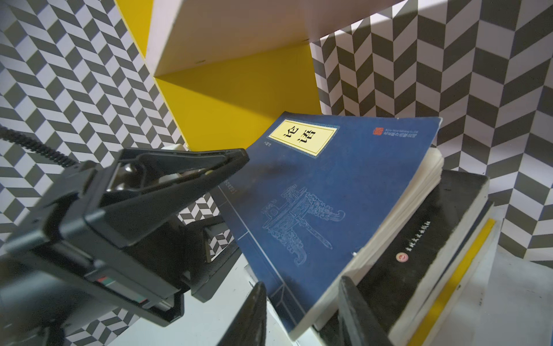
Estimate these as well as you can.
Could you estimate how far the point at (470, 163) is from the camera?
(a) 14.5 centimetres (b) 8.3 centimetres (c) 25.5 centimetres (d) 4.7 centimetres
(c) 25.5 centimetres
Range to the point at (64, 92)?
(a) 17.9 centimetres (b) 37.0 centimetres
(b) 37.0 centimetres
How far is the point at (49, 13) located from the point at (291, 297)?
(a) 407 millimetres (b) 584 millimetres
(b) 584 millimetres
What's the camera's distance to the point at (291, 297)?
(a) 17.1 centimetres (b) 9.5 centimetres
(b) 9.5 centimetres
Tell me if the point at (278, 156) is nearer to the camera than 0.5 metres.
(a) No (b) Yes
(b) Yes
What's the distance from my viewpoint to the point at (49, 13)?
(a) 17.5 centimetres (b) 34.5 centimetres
(b) 34.5 centimetres
